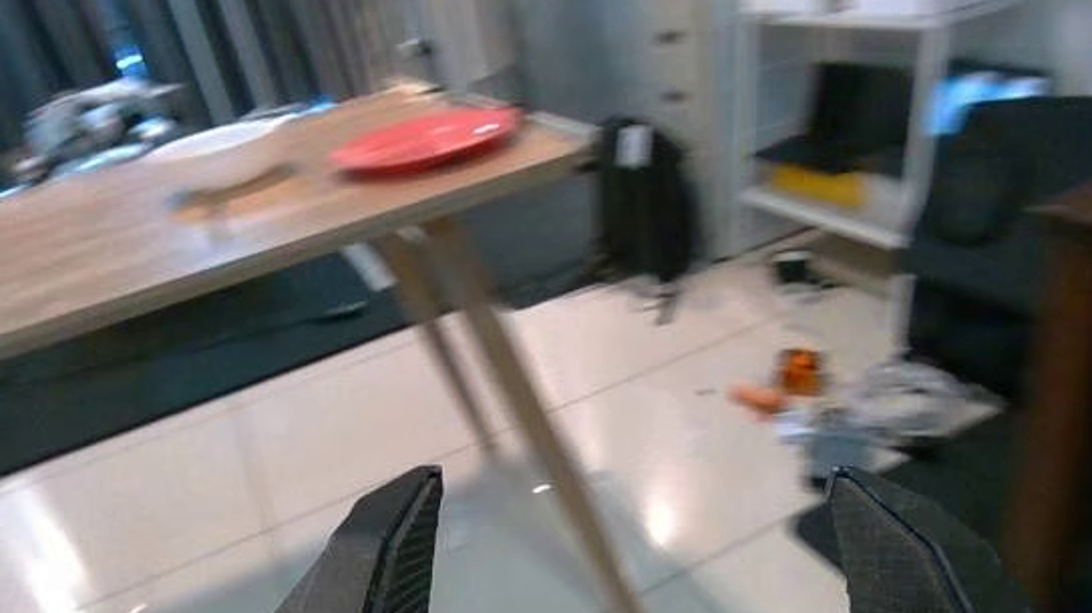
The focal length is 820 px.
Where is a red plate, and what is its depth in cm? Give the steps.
Pixel: (423, 137)
Endpoints: (336, 168), (522, 116)
Span in the image = sqrt((522 - 336)^2 + (168 - 116)^2) = 193 px
True span: about 19.5 cm
Distance = focal length * true span / span in the image = 820 * 19.5 / 193 = 82.8 cm
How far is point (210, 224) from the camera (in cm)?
75.8
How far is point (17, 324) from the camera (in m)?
0.61
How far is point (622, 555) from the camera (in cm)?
120.2
